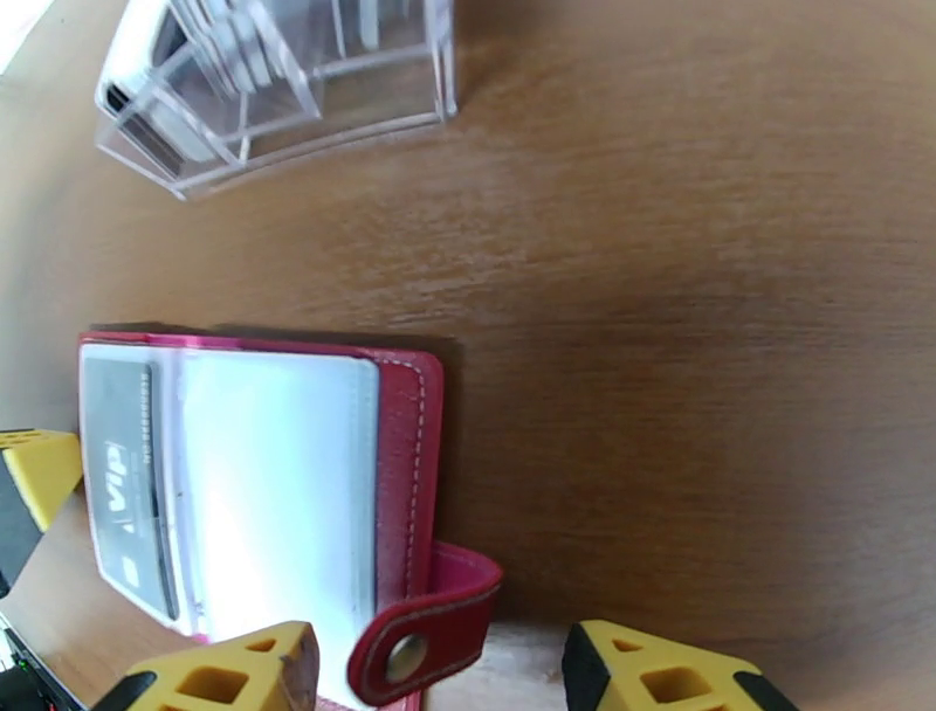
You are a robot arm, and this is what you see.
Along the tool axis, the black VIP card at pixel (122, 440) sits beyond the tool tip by 5 centimetres.
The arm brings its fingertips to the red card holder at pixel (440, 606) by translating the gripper 1 centimetre to the left, 1 centimetre up and 0 centimetres back.
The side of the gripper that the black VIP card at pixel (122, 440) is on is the left.
